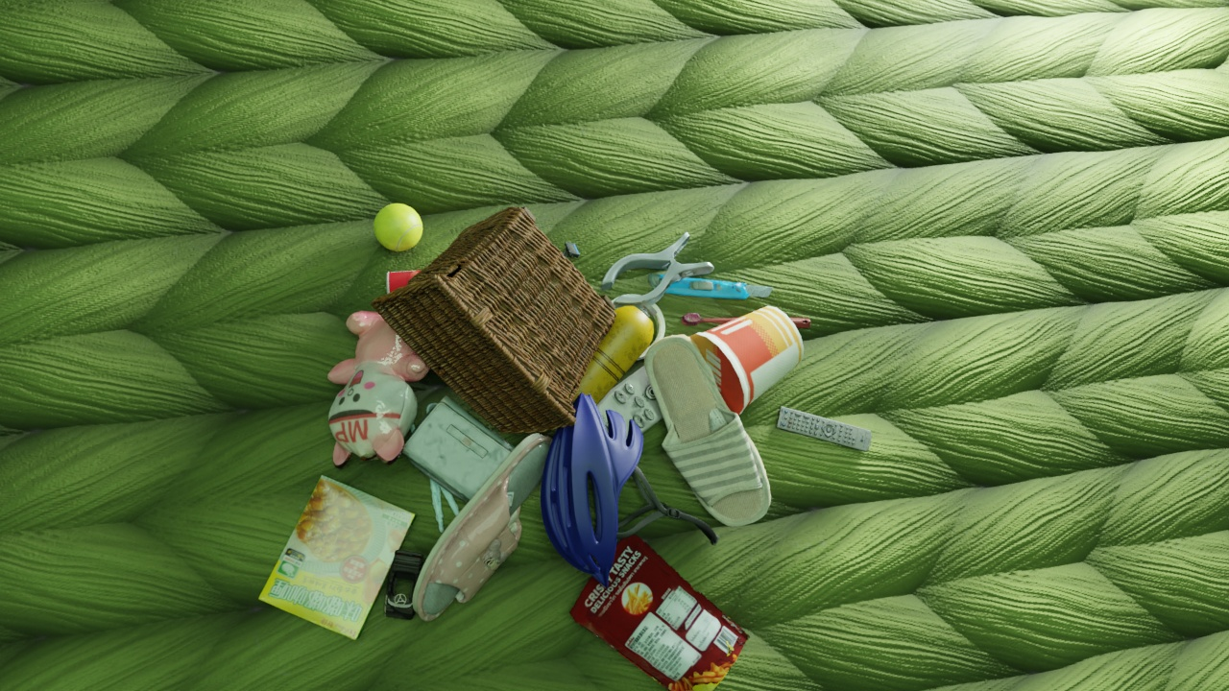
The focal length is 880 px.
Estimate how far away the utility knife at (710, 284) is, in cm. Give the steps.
Edge pixels: (648, 282), (769, 295)
Actual span across the view ≈ 17.6 cm
Apparent span = sqrt((769 - 648)^2 + (295 - 282)^2) = 122 px
Distance = focal length * actual span / apparent span = 880 * 17.6 / 122 = 127.0 cm
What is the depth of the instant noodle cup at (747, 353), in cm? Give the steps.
Edge pixels: (713, 376), (799, 330)
Actual span across the view ≈ 13.3 cm
Apparent span = sqrt((799 - 713)^2 + (376 - 330)^2) = 98 px
Distance = focal length * actual span / apparent span = 880 * 13.3 / 98 = 119.4 cm
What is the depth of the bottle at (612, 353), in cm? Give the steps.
Edge pixels: (642, 308), (597, 402)
Actual span across the view ≈ 14.0 cm
Apparent span = sqrt((642 - 597)^2 + (402 - 308)^2) = 104 px
Distance = focal length * actual span / apparent span = 880 * 14.0 / 104 = 118.5 cm
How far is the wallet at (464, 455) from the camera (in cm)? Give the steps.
Edge pixels: (420, 422), (491, 476)
Actual span across the view ≈ 11.6 cm
Apparent span = sqrt((491 - 420)^2 + (476 - 422)^2) = 89 px
Distance = focal length * actual span / apparent span = 880 * 11.6 / 89 = 114.7 cm
